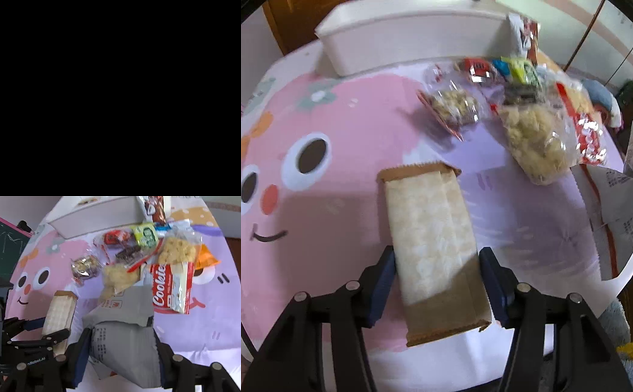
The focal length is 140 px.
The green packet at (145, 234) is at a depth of 23.5cm.
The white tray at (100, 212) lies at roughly 26.4cm from the camera.
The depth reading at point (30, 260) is 38.9cm.
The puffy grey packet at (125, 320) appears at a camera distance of 10.5cm.
